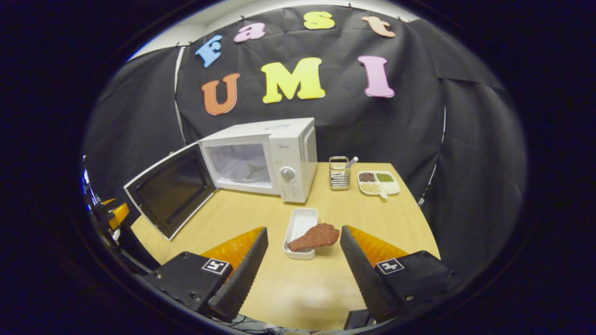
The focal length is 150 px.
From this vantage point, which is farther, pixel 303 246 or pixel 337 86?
pixel 337 86

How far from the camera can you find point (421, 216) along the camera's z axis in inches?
12.85

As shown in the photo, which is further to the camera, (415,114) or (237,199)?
(415,114)

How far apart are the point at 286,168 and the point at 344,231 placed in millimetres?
300

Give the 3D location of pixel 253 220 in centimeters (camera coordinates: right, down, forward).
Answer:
(-14.6, 17.4, 42.2)

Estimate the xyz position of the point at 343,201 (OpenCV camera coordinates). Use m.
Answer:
(0.143, 0.115, 0.478)

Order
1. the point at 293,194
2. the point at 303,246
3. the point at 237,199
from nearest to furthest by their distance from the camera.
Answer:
the point at 303,246 < the point at 293,194 < the point at 237,199

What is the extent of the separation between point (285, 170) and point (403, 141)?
2.468ft

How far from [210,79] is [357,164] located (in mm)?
1157

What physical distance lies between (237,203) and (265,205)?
11.5 cm

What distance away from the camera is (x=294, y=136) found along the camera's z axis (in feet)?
1.20

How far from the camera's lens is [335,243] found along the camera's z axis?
1.047 feet

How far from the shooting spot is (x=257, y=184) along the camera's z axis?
551 millimetres

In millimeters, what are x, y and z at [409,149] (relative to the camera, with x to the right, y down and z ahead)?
(664, -150, 730)

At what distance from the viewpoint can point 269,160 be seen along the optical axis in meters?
0.45

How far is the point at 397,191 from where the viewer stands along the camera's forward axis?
1.497 feet

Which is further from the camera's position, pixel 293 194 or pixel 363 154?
pixel 363 154

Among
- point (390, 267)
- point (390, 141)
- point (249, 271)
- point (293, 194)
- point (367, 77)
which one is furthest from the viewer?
point (390, 141)

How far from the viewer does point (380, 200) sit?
1.477 feet

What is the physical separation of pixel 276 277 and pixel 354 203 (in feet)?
1.13

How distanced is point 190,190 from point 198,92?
34.35 inches

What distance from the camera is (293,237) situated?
0.34 m

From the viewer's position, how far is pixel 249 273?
0.255 feet
